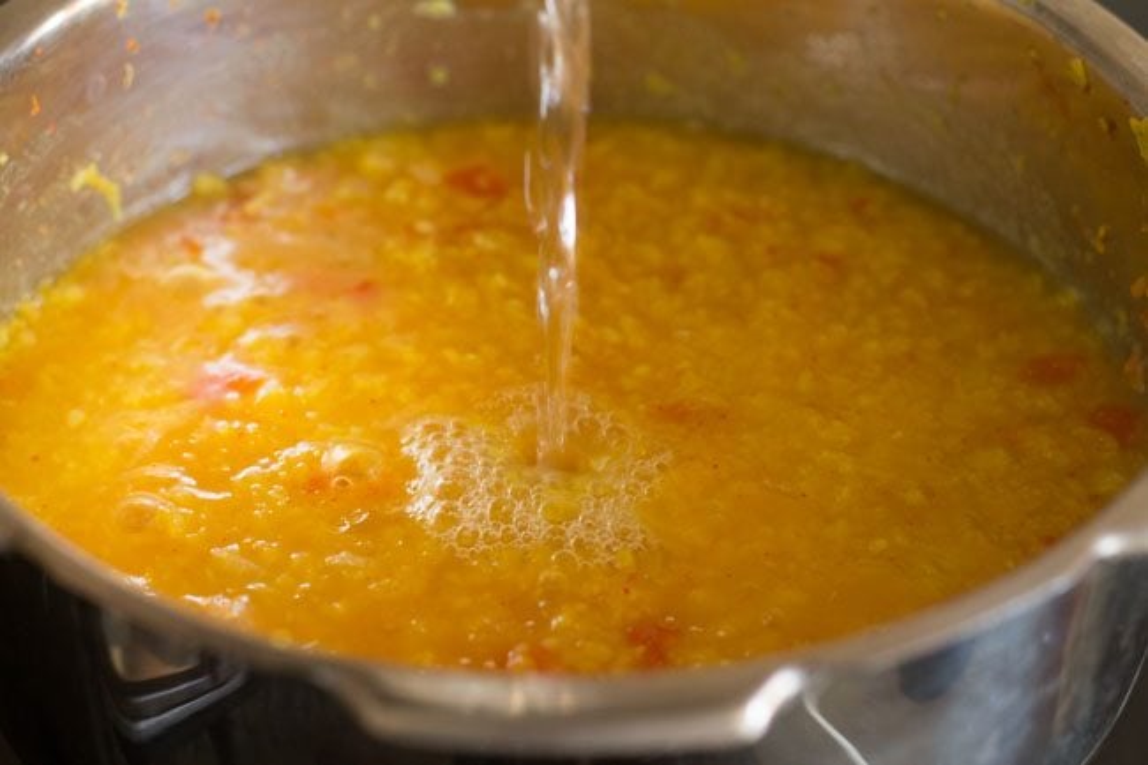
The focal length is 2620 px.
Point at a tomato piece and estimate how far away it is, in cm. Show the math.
Position in the image: (226, 380)
Opposite edges: (191, 386), (265, 375)
Apparent span = √((265 - 191)² + (386 - 375)²) = 75 px
True span ≈ 1.4 cm
Depth = focal length × true span / apparent span = 2620 × 1.4 / 75 = 48.9 cm
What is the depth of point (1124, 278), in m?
0.49
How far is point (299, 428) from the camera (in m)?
0.48
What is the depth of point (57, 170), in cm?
50.8
